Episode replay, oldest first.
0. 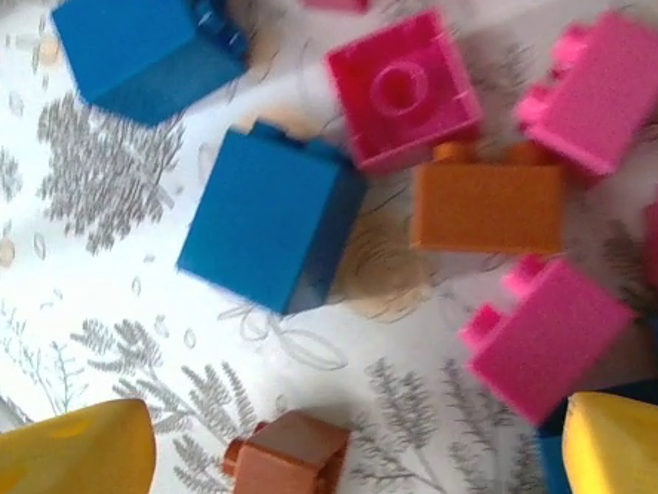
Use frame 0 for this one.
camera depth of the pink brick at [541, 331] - 4.8 inches
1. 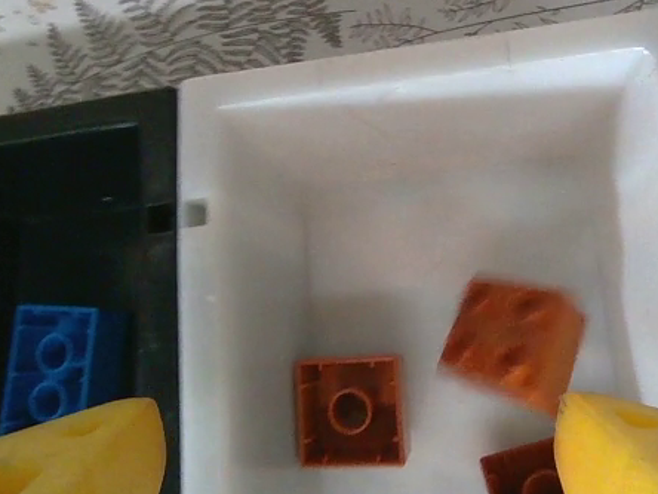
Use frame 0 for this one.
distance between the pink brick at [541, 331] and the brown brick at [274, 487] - 2.8 inches
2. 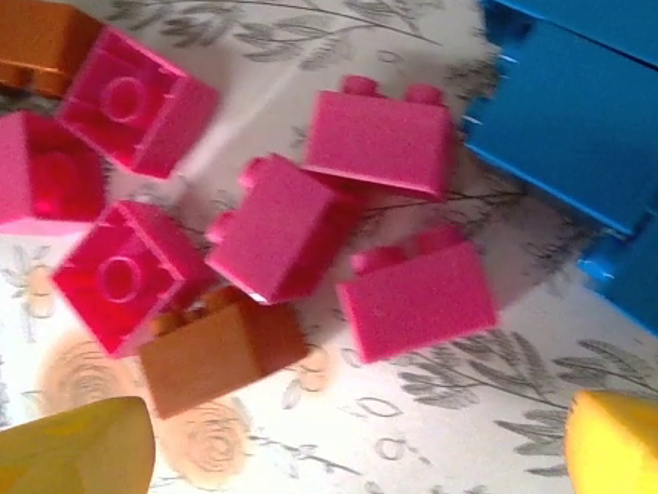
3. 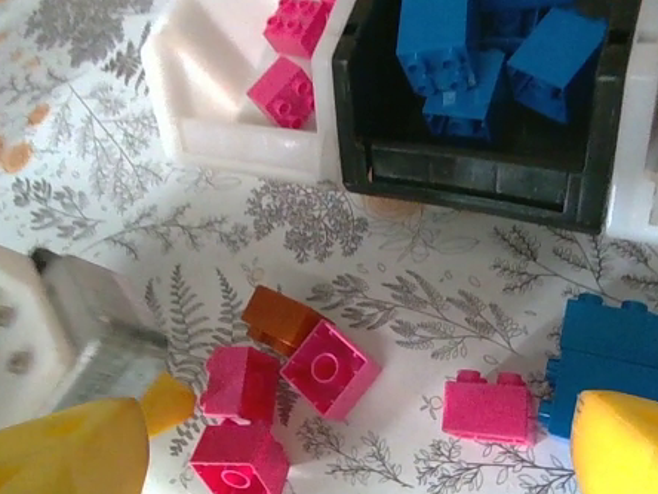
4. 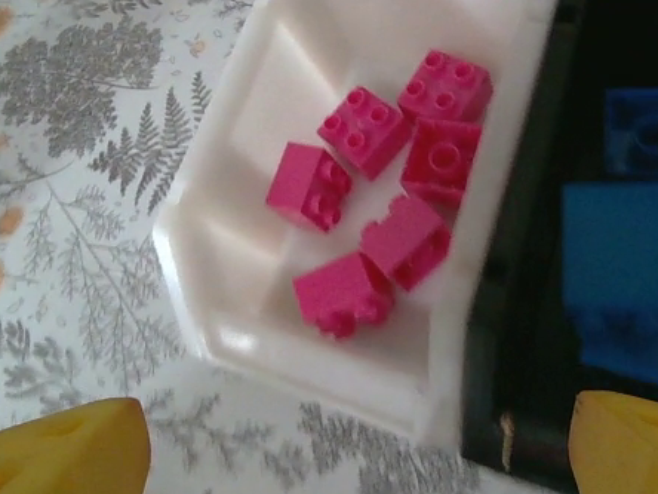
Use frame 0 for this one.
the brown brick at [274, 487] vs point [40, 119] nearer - the brown brick at [274, 487]
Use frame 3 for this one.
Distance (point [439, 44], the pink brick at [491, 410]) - 6.0 inches
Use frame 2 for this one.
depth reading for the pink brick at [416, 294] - 5.0 inches
